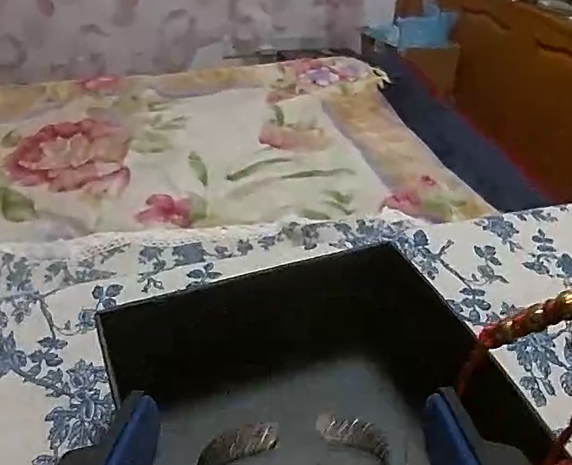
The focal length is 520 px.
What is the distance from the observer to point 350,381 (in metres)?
0.232

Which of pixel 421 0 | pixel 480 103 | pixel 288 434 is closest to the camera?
pixel 288 434

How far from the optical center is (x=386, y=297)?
225mm

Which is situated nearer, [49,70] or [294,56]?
[49,70]

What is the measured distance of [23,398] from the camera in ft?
0.686

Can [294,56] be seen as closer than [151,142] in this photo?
No

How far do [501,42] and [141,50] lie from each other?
1301 mm

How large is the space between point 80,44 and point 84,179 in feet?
3.757

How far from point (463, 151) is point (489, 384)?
0.937 m

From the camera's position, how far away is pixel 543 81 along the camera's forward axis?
1430 millimetres

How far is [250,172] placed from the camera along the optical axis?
0.918 meters

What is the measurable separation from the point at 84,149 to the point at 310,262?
0.862m

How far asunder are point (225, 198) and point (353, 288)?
2.116ft

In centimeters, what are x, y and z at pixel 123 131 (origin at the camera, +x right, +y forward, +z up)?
(-33.0, 101.6, 20.9)

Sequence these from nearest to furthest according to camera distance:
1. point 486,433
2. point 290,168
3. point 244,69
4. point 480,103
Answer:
point 486,433
point 290,168
point 244,69
point 480,103

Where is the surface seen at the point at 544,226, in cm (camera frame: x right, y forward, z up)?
(18.8, 34.9, 0.7)

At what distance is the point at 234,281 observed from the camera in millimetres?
199

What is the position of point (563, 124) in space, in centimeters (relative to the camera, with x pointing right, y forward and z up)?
(82.8, 138.5, 33.6)

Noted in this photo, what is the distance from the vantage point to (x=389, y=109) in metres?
1.169

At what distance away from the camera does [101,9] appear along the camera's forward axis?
1.705m

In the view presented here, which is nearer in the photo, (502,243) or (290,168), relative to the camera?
(502,243)

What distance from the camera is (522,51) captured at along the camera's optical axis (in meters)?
1.489

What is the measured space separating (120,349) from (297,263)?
7.7 centimetres
